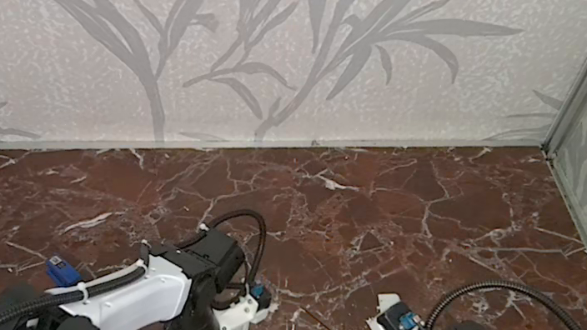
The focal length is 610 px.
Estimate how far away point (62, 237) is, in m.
1.110
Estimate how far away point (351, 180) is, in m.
1.200
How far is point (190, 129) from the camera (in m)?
1.268
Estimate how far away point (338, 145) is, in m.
1.268
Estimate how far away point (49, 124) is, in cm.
126.1
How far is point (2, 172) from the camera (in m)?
1.214
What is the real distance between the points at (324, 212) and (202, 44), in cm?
38.3
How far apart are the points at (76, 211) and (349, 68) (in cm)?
58.1
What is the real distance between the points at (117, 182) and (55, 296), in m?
0.662
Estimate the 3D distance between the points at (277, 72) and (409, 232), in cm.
38.8
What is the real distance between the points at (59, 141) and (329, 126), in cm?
56.5
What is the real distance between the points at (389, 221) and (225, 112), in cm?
38.7
